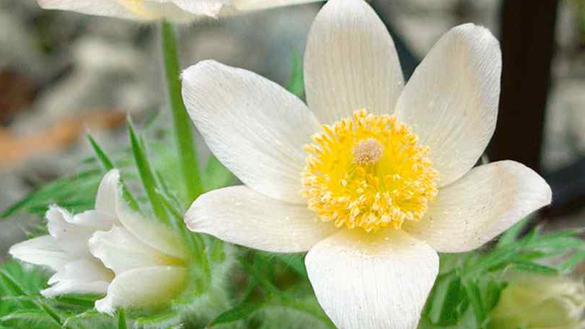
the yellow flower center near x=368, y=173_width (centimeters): 2
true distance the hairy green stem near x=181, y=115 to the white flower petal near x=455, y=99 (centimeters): 5
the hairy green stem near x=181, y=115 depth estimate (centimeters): 28
